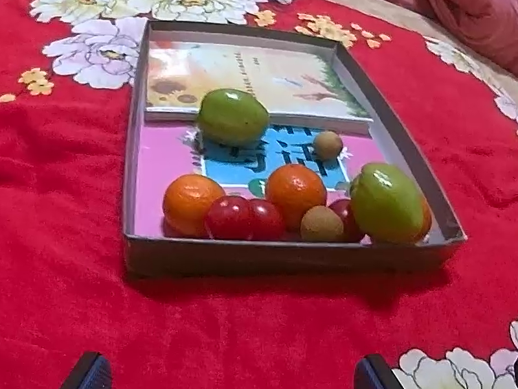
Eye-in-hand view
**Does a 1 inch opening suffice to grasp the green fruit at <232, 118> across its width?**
no

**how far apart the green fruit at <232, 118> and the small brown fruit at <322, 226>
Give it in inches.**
4.2

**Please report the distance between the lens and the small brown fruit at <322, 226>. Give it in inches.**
8.8

